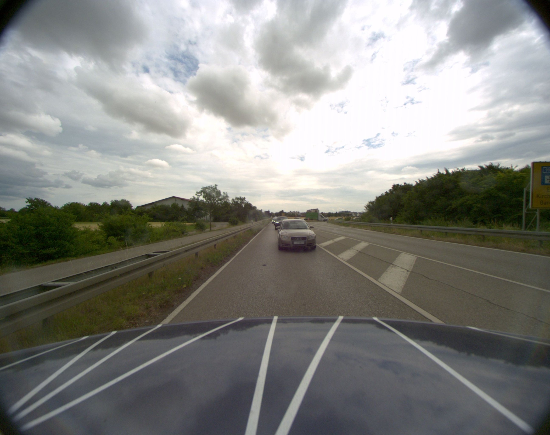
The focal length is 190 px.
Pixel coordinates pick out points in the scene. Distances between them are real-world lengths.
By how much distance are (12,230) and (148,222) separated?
6.87 metres

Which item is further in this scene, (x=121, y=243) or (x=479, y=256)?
(x=121, y=243)

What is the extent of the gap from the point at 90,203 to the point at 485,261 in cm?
9040

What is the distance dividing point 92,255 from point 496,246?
61.1 feet

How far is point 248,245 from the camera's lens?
1176 cm

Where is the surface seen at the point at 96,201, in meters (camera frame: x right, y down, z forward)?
(-60.82, -6.02, 65.43)

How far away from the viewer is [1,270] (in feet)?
23.1

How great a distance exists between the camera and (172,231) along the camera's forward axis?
17927 millimetres

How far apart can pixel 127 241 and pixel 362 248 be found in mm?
13971

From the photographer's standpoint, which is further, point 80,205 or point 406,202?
point 80,205

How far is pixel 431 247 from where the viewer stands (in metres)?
9.32

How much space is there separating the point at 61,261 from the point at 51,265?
54.3 inches

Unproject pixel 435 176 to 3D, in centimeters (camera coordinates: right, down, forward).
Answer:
(1985, -537, 2402)

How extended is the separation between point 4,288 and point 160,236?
464 inches

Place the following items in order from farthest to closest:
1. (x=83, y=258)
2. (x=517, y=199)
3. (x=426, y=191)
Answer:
1. (x=426, y=191)
2. (x=517, y=199)
3. (x=83, y=258)

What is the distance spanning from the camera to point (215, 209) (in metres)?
26.7

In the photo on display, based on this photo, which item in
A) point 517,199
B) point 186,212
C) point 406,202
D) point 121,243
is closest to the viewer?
point 121,243

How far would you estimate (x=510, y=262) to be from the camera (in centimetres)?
630

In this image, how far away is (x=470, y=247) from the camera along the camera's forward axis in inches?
354

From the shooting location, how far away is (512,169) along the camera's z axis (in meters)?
17.7

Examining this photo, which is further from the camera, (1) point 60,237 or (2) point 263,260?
(1) point 60,237

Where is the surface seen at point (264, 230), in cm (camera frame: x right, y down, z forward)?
(-137, 138, 2342)

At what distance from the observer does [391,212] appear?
32.8 meters
